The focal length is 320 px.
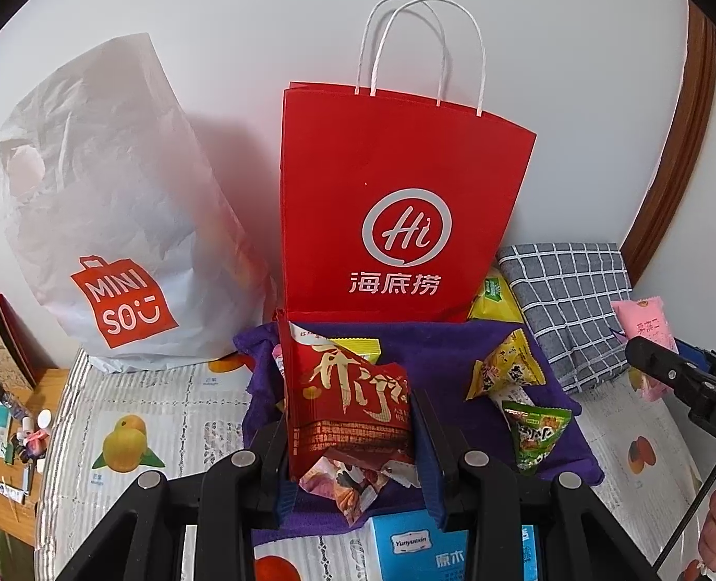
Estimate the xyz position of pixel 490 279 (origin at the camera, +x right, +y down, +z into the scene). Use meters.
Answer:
(0.189, -0.019, 0.429)

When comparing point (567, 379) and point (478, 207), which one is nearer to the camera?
point (478, 207)

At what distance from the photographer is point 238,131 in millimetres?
293

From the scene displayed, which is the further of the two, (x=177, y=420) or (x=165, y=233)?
(x=177, y=420)

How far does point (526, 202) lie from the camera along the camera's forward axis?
0.421 meters

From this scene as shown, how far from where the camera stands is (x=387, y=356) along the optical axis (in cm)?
35.7

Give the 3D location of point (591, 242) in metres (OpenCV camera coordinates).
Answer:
(0.450, -0.103, 0.497)

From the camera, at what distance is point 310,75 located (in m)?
0.270

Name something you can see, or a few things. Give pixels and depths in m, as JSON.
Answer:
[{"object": "fruit-print bedsheet", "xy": [124, 424], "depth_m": 0.243}, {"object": "purple cloth", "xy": [437, 343], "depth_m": 0.372}, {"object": "white MINISO plastic bag", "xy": [114, 226], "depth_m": 0.178}, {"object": "blue tissue pack", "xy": [416, 565], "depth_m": 0.149}]

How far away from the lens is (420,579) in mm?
140

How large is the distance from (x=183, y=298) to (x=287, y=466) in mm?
220

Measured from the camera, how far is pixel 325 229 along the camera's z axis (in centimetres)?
27.5

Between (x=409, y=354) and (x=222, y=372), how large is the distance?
0.212 meters

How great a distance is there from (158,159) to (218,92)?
0.140 metres

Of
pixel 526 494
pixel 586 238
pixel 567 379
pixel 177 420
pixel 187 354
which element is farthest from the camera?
pixel 586 238

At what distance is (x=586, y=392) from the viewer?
35.2 cm

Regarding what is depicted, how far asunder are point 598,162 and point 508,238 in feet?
0.726

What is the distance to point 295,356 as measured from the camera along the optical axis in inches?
3.72
